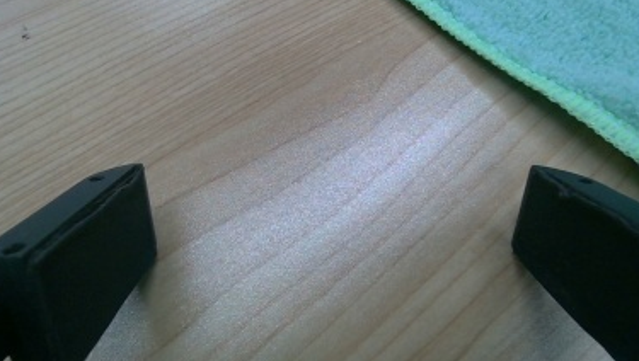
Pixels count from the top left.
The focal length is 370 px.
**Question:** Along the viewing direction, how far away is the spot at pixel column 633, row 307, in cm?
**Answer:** 6.2 centimeters, roughly.

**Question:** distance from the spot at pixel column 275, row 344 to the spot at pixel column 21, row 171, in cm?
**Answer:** I get 8.6 centimeters.

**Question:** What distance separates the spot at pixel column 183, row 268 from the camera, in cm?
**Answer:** The camera is 9.3 centimeters from the spot at pixel column 183, row 268.

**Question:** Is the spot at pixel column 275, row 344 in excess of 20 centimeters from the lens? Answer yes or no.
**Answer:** no

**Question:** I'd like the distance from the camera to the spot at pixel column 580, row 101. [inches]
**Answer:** The spot at pixel column 580, row 101 sits about 4.5 inches away.

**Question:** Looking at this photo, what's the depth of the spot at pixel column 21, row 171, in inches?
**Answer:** It's roughly 4.0 inches from the lens.

